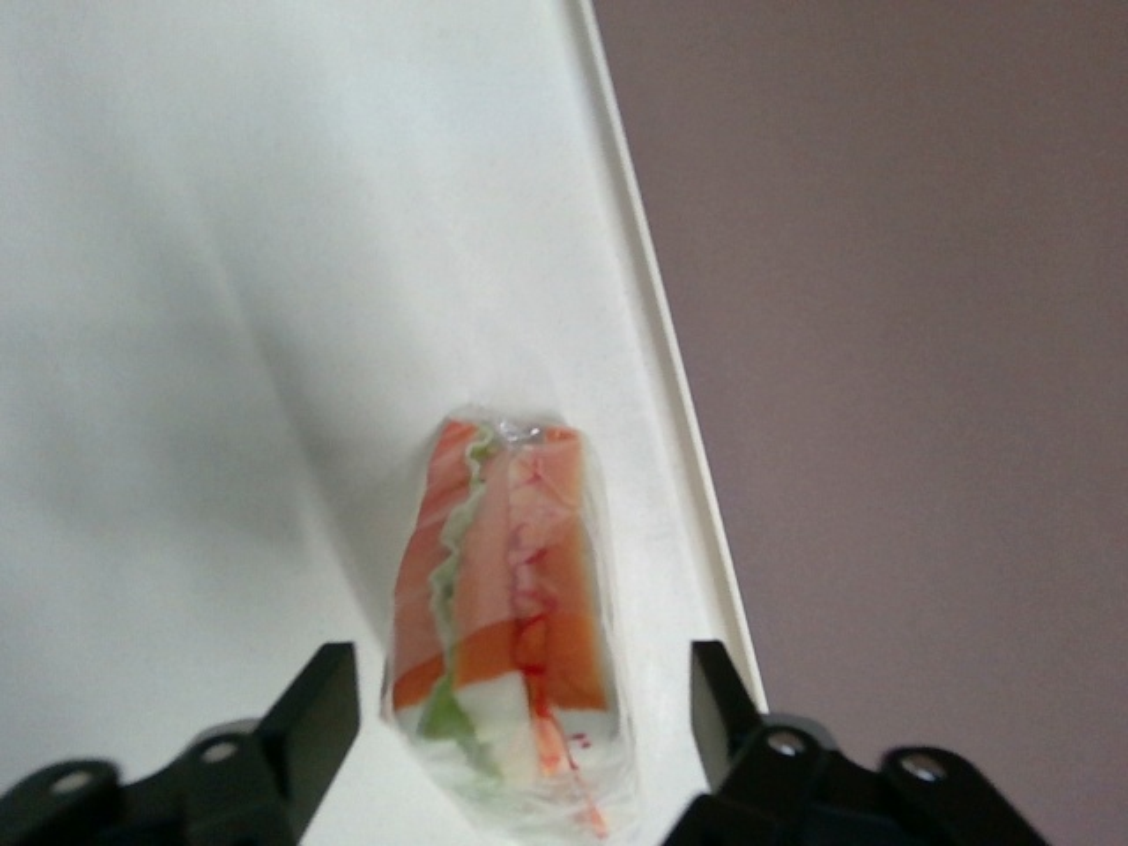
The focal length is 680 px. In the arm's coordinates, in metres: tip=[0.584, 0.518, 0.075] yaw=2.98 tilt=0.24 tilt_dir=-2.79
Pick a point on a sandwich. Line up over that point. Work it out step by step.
Sandwich: at (503, 582)
Going straight down, the gripper lands at: (529, 657)
Offset right in the image ~ -0.006 m
Offset up in the image ~ 0.019 m
Image right, in the arm's axes = (cos(yaw), sin(yaw)) = (cos(2.98), sin(2.98)) = (-0.987, 0.161)
Image up, in the arm's axes = (-sin(yaw), cos(yaw)) = (-0.161, -0.987)
Move = offset right * image right + offset up * image up = -0.006 * (-0.987, 0.161) + 0.019 * (-0.161, -0.987) = (0.003, -0.020) m
Goal = tip + move = (0.584, 0.518) + (0.003, -0.020) = (0.587, 0.498) m
Distance to move = sqrt(0.003**2 + (-0.020)**2) = 0.02022 m
Already lined up (within 0.02 m)? 0.02022 >= 0.02, so no
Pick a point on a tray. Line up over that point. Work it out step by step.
Tray: at (212, 265)
Going straight down, the gripper lands at: (529, 657)
Offset right in the image ~ -0.087 m
Offset up in the image ~ 0.105 m
Image right, in the arm's axes = (cos(yaw), sin(yaw)) = (cos(2.98), sin(2.98)) = (-0.987, 0.161)
Image up, in the arm's axes = (-sin(yaw), cos(yaw)) = (-0.161, -0.987)
Move = offset right * image right + offset up * image up = -0.087 * (-0.987, 0.161) + 0.105 * (-0.161, -0.987) = (0.069, -0.118) m
Goal = tip + move = (0.584, 0.518) + (0.069, -0.118) = (0.653, 0.400) m
Distance to move = sqrt(0.069**2 + (-0.118)**2) = 0.137 m
Already lined up (within 0.02 m)? 0.137 >= 0.02, so no
